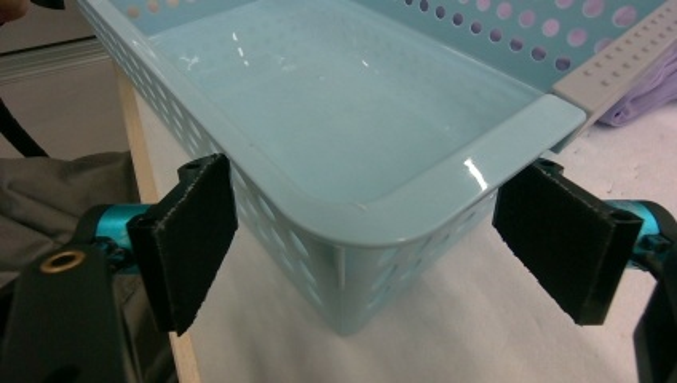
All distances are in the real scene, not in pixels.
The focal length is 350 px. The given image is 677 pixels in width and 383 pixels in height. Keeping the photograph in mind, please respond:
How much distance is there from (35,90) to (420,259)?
1684mm

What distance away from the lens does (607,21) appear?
7.11 inches

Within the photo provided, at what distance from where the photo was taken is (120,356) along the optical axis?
46mm

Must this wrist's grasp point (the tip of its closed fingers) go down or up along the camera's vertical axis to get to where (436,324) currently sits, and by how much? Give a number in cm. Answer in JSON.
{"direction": "down", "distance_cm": 4.3}

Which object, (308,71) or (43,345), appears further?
(308,71)

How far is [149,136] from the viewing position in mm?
197

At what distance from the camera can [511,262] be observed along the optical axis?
143mm

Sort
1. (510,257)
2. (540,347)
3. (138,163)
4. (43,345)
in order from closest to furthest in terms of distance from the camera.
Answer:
(43,345)
(540,347)
(510,257)
(138,163)

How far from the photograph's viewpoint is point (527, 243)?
3.46 inches

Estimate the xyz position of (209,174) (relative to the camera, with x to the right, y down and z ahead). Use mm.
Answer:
(-31, -4, 84)

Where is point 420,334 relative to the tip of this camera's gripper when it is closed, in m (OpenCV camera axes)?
(0.021, 0.045, 0.012)

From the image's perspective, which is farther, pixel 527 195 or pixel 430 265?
pixel 430 265

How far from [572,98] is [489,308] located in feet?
0.258

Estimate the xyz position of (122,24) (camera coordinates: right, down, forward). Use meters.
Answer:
(-0.098, -0.075, 0.156)

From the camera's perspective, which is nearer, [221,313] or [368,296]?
[368,296]

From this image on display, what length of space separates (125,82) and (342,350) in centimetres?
22.5

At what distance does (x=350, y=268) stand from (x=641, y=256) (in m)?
0.060

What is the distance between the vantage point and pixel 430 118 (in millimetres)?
201

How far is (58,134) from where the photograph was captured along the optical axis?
112.5cm

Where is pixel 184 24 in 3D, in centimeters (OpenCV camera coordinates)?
(-12.3, -13.3, 27.6)

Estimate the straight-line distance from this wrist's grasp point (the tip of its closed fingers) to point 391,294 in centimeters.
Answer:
3.9

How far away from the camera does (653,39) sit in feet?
0.396

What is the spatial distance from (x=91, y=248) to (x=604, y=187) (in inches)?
8.04

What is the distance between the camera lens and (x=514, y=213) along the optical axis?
91 mm

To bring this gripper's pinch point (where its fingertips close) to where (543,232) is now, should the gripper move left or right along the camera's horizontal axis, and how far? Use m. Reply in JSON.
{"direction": "right", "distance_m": 0.040}

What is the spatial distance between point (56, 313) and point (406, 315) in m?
0.106

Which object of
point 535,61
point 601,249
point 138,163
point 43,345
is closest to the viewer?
point 43,345
